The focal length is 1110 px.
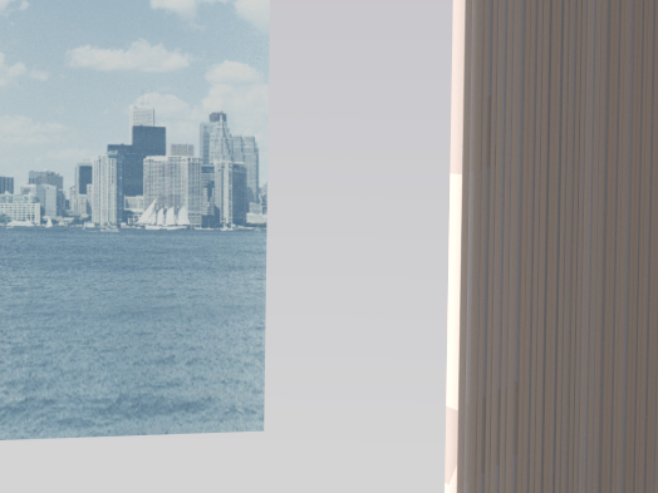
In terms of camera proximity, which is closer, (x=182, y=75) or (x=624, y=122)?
(x=624, y=122)

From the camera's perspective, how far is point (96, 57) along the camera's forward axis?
31273 millimetres

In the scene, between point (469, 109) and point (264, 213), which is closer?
point (469, 109)

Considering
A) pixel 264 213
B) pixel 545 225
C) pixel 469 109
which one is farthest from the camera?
pixel 264 213

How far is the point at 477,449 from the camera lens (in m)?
2.35

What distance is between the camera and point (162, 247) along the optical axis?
31953 millimetres

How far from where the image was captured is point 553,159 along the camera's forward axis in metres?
2.53

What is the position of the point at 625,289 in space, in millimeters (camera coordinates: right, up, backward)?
(744, -107, -2824)

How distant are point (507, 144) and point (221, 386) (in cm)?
3064

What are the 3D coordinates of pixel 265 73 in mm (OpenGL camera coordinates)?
(-1872, 5105, -32771)

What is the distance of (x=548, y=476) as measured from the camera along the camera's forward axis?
8.34 feet

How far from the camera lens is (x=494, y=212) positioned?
2379 mm

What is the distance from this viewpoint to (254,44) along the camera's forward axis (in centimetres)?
3264

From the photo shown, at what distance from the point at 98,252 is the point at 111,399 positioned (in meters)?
4.21

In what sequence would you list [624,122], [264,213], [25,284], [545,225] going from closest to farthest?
[545,225], [624,122], [25,284], [264,213]

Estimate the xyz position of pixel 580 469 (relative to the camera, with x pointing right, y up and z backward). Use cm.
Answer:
(59, -53, -266)

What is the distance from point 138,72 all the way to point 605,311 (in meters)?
30.0

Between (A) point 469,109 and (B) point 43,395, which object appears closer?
(A) point 469,109

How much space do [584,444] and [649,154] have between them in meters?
0.76

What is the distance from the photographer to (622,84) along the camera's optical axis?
2762 mm

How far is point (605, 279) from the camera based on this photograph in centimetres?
272

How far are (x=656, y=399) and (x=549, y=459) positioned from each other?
1.74 feet

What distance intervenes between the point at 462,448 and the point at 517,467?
0.72 ft
